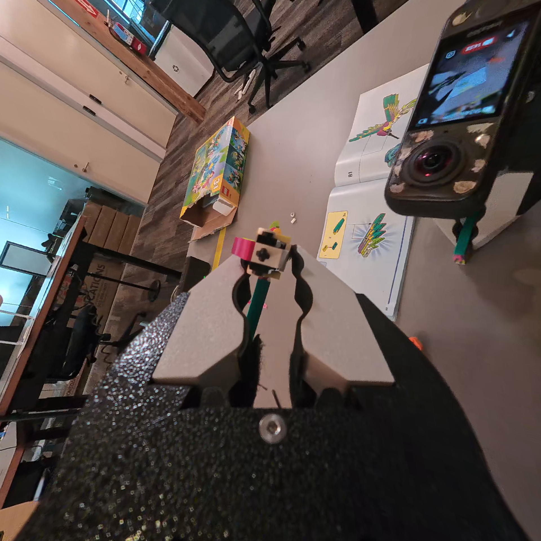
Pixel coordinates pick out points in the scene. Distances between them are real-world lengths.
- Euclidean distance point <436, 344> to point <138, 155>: 481 cm.
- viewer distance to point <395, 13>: 42 cm.
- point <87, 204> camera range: 329 cm.
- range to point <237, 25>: 153 cm.
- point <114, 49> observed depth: 256 cm.
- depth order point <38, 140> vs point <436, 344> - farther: Point <38, 140>.
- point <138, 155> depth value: 386 cm.
